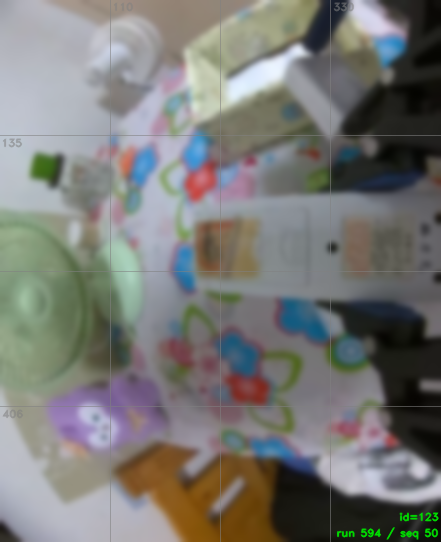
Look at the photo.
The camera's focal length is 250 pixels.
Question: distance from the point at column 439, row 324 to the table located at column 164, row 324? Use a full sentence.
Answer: Taking depth into account, the point at column 439, row 324 and the table located at column 164, row 324 are 0.394 m apart.

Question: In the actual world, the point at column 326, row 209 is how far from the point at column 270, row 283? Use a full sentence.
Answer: The vector from the point at column 326, row 209 to the point at column 270, row 283 has a length of 0.040 m.

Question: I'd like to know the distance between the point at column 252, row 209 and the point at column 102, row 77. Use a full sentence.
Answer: Between the point at column 252, row 209 and the point at column 102, row 77, the distance is 0.778 m.

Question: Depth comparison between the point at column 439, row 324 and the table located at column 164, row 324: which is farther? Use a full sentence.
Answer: In this photo, of the point at column 439, row 324 and the table located at column 164, row 324, the more distant one is the table located at column 164, row 324.

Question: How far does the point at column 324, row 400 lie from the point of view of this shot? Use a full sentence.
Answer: The point at column 324, row 400 lies at roughly 0.262 m from the camera.

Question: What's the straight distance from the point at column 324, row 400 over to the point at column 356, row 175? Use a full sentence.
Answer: As the crow flies, the point at column 324, row 400 to the point at column 356, row 175 is 0.282 m.

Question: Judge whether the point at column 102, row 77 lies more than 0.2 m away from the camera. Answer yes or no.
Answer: Yes.

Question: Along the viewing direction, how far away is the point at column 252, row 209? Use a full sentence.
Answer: Along the camera's viewing axis, the point at column 252, row 209 is 0.108 m out.

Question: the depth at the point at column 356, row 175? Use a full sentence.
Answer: The camera sees the point at column 356, row 175 at a depth of 0.079 m.

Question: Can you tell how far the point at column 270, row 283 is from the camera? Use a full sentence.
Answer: Seen from the camera, the point at column 270, row 283 lies at a depth of 0.107 m.

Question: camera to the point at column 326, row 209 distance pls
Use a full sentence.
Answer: The range from the camera to the point at column 326, row 209 is 0.091 m.

